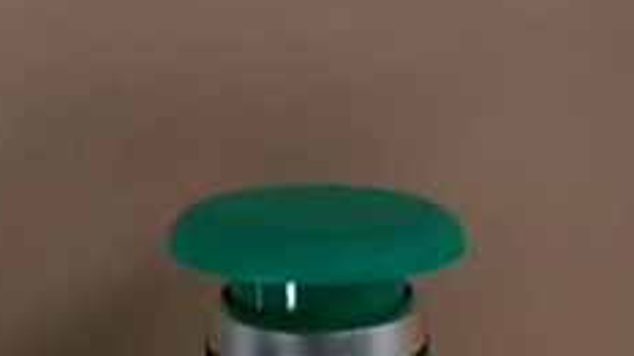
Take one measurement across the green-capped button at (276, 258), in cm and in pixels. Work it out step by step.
Real size: about 3.4 cm
Edges: (178, 258), (455, 258)
Apparent size = 455 - 178 = 277 px
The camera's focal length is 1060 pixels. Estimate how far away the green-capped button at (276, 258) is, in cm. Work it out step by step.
Distance = focal length * real size / apparent size = 1060 * 3.4 / 277 = 13.0 cm
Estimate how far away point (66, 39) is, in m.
0.344
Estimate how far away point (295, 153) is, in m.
0.353
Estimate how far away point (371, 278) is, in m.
0.125
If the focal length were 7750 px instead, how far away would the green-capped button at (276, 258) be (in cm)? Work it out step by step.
Distance = focal length * real size / apparent size = 7750 * 3.4 / 277 = 95.1 cm
